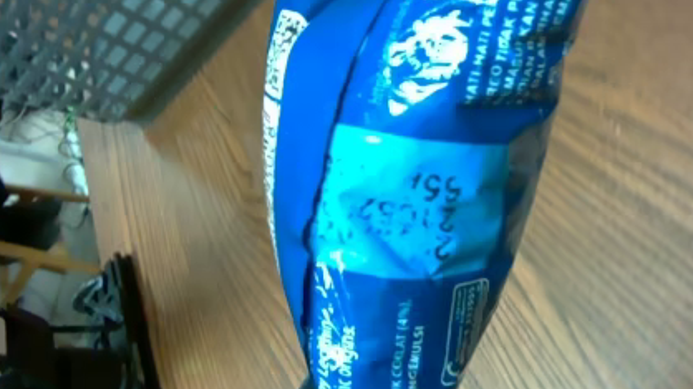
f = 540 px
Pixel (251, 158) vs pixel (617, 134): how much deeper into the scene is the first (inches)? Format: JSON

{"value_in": 9.2}

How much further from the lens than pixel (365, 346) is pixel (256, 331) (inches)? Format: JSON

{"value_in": 16.5}

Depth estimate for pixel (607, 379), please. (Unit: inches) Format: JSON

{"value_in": 11.6}

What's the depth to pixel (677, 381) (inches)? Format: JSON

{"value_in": 10.8}

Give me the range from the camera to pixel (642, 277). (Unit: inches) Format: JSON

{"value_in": 11.8}

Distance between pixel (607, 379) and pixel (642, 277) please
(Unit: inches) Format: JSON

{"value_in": 2.4}

